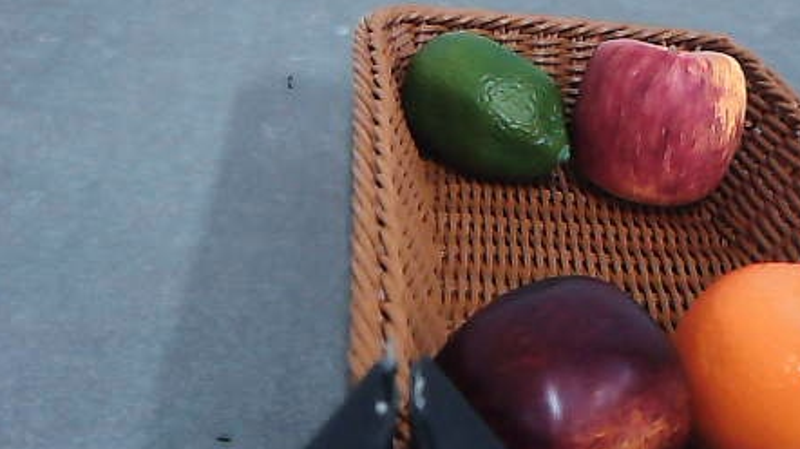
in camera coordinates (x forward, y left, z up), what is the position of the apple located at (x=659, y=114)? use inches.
(13.1, -3.9, 1.1)
